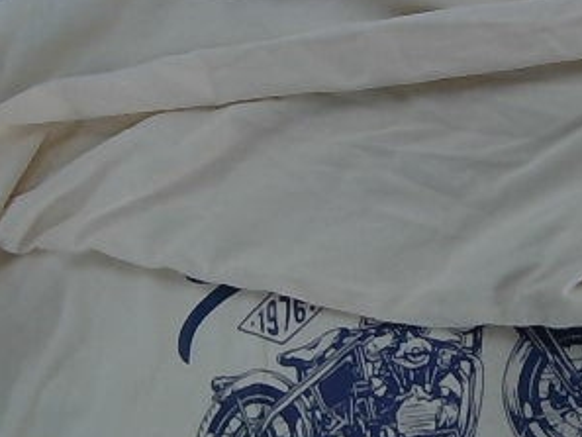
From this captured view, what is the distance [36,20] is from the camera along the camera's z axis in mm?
432

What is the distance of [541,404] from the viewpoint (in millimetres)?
311

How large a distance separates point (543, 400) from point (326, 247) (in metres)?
0.098

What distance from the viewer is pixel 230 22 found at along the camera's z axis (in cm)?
39.4

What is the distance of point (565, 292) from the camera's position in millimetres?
293

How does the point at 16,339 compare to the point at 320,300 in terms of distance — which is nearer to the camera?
the point at 320,300

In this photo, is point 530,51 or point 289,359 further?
point 289,359

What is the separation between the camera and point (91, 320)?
1.304ft

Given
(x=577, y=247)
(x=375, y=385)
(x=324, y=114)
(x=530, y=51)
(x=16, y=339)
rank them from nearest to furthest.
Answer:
(x=577, y=247) → (x=530, y=51) → (x=375, y=385) → (x=324, y=114) → (x=16, y=339)

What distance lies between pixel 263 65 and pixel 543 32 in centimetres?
11.6

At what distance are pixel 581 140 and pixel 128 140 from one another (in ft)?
0.626

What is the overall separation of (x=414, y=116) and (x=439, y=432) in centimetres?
11.7

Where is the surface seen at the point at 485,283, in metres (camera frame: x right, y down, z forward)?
(0.068, 0.023, 0.316)

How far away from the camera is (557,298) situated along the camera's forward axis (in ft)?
0.966

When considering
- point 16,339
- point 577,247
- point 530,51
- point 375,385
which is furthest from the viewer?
point 16,339

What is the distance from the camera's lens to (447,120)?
13.33 inches

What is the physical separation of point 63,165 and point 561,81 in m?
0.222

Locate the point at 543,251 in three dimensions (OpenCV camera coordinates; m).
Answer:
(0.085, 0.011, 0.302)

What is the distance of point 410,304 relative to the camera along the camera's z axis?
0.333 metres

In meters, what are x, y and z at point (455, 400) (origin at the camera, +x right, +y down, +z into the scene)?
(0.059, 0.065, 0.324)

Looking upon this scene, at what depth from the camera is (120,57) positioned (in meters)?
0.417

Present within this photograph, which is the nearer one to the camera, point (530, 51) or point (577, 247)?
point (577, 247)
